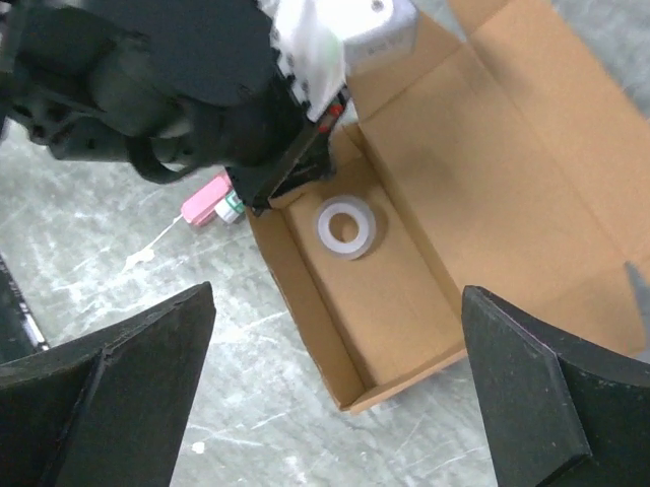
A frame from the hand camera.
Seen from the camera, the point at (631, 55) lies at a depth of 13 in.
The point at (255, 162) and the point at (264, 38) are 4 in apart.
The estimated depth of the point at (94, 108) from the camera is 7 in.
